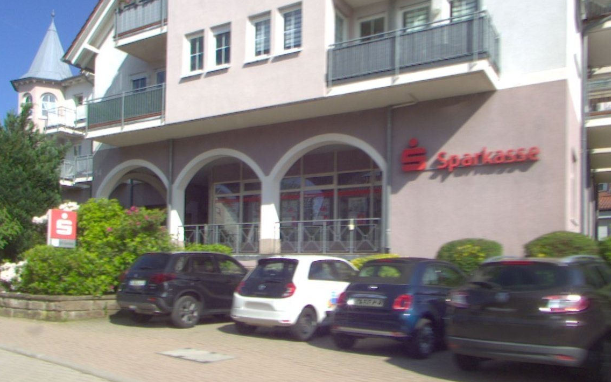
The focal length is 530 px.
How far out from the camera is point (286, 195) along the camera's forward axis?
19208 mm

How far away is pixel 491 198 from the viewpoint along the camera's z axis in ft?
42.4

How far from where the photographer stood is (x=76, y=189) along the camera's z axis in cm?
3061

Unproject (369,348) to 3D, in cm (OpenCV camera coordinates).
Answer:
(109, 257, 876)

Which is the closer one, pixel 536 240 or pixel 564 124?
pixel 536 240

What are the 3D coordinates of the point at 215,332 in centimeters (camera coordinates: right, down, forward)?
(-181, 272, 1037)

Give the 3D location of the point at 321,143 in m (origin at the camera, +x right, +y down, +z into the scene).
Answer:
(0.47, -1.32, 15.61)

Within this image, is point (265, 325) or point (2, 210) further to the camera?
point (2, 210)

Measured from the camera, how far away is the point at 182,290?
423 inches

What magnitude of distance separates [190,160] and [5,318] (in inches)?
305

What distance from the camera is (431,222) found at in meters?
13.6

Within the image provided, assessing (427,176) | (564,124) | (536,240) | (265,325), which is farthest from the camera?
(427,176)

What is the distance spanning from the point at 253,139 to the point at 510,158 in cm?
769

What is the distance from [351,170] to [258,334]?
8376 mm

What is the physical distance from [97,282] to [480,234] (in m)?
9.26

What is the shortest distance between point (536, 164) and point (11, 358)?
11.3m

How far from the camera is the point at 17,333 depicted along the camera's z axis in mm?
10033

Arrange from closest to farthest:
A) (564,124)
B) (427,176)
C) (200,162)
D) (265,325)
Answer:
1. (265,325)
2. (564,124)
3. (427,176)
4. (200,162)

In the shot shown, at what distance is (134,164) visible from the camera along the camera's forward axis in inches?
768

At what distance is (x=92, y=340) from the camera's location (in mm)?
9394

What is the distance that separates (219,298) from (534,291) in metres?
7.43

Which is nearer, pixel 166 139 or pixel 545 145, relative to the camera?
pixel 545 145

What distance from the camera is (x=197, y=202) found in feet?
84.3
